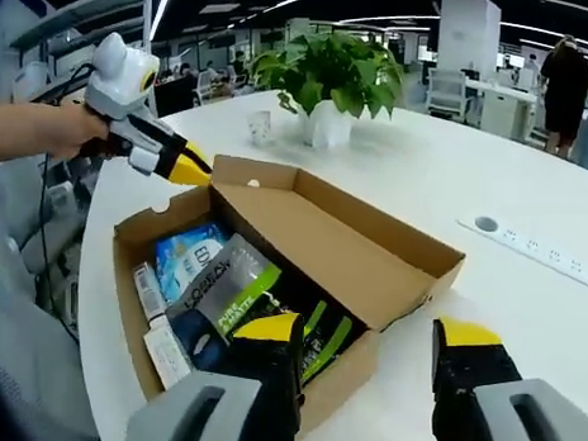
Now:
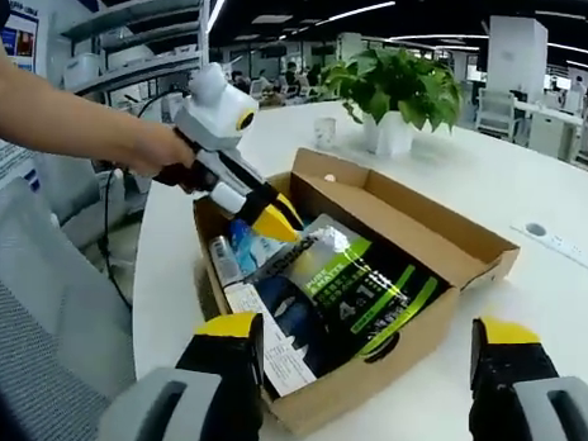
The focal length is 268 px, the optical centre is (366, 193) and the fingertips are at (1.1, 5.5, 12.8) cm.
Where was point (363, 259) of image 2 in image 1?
[271, 292]
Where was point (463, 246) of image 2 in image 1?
[400, 254]
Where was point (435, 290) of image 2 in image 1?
[349, 334]
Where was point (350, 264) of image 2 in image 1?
[259, 297]
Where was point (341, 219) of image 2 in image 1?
[254, 242]
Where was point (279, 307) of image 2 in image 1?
[196, 346]
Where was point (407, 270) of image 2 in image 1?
[318, 307]
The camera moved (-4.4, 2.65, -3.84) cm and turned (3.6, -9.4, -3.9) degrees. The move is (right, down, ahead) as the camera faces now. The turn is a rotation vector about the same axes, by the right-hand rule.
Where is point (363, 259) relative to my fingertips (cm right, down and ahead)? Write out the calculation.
In image 1: (271, 292)
Lens distortion: too large to triangulate
Depth by eye ≈ 23.5 cm
Right of the camera = (x - centre x) * depth / focal length = (363 - 366) * 23.5 / 268 = -0.3 cm
Down from the camera = (y - centre y) * depth / focal length = (259 - 193) * 23.5 / 268 = 5.8 cm
Offset = (right, down, depth) - fingertips = (-0.3, 5.8, 23.5) - (1.1, 5.5, 12.8) = (-1.4, 0.3, 10.7) cm
Between the fingers? no
